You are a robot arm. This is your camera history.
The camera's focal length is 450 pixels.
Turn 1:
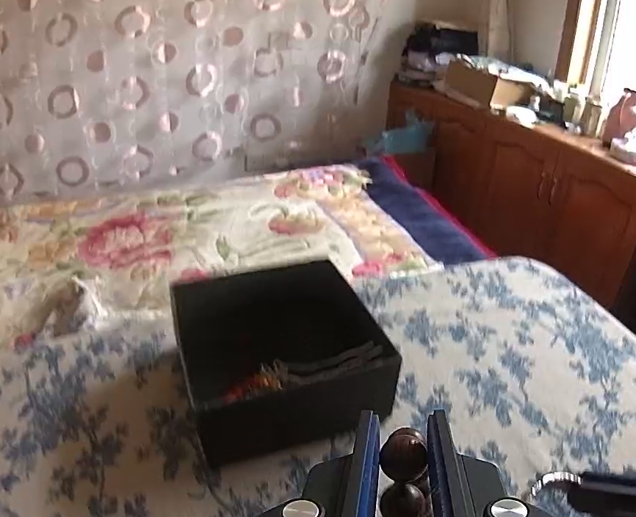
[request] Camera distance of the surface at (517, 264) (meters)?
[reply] 0.48
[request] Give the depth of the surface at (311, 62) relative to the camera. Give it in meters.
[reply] 2.02
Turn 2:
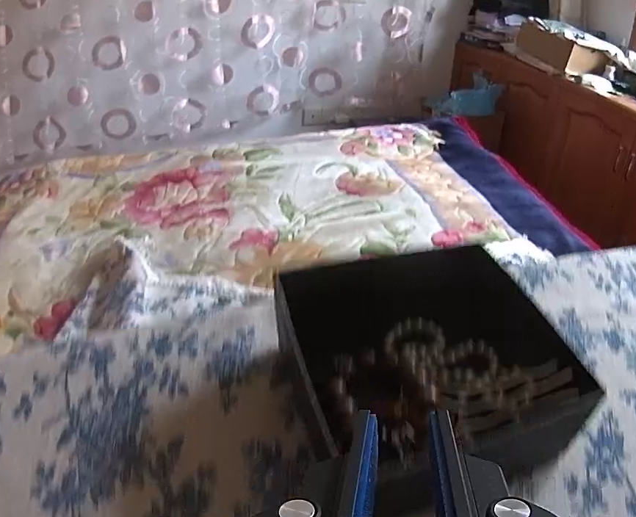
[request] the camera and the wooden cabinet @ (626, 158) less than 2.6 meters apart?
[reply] yes
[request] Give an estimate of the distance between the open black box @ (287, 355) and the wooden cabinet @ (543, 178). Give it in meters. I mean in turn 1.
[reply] 1.42
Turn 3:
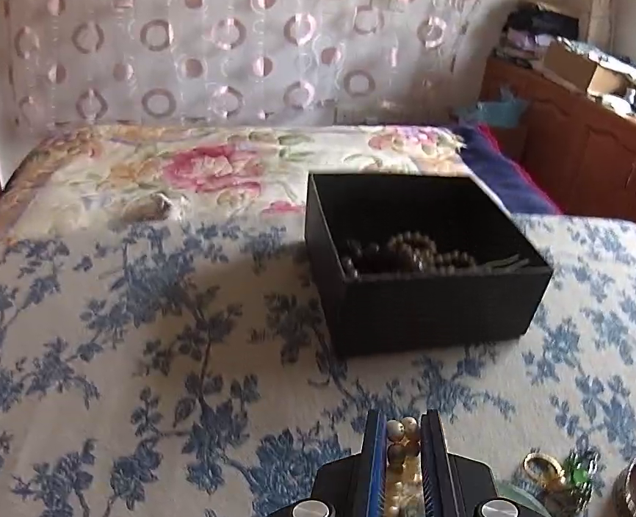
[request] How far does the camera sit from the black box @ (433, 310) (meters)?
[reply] 0.24
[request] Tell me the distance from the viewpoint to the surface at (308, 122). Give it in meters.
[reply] 2.13
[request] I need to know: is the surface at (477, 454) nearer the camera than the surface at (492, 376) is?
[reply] yes
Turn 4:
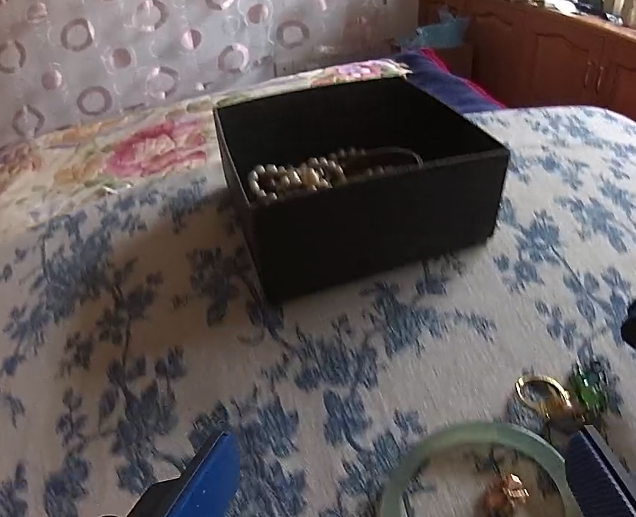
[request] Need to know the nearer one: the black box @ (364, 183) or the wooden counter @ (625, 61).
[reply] black box
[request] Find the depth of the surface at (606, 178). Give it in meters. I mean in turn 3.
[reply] 1.41
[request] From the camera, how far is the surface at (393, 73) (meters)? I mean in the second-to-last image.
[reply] 2.03
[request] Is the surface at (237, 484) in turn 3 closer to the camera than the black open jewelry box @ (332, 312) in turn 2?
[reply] yes
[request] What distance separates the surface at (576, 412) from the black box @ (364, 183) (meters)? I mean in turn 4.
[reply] 0.13
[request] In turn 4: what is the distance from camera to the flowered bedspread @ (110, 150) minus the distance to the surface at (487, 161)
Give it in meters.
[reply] 0.90
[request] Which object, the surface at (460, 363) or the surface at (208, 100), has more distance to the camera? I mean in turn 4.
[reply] surface at (208, 100)
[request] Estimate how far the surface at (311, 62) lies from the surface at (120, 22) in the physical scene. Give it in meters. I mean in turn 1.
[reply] 0.92
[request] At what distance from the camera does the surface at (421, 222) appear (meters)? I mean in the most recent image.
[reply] 0.21
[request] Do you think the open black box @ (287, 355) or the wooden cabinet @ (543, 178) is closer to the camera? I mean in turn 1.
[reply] open black box
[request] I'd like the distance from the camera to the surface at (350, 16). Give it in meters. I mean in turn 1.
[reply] 1.96
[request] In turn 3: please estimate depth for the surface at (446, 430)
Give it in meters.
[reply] 0.21
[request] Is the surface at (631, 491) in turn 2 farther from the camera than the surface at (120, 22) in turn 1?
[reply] no
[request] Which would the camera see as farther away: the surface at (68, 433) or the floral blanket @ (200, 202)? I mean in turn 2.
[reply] floral blanket @ (200, 202)
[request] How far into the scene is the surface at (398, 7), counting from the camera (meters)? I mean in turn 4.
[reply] 1.97
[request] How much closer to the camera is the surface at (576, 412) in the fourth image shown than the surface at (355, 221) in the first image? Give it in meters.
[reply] 1.08
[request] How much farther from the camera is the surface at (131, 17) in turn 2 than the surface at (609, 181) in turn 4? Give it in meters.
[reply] 1.28
